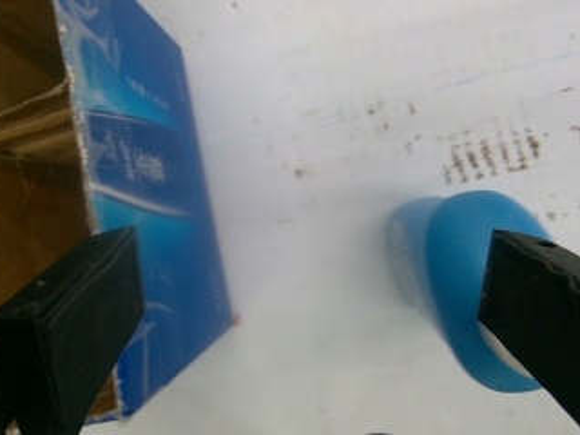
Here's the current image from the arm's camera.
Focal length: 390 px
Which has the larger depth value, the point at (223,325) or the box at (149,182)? The point at (223,325), it's more distant.
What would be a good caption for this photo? A gripper reaches around a rounded plastic object beside an open cardboard box on a marked white surface.
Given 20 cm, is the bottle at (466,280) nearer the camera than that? Yes.
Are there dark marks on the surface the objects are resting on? Yes, there are dark marks and specks on the surface.
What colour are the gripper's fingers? Black
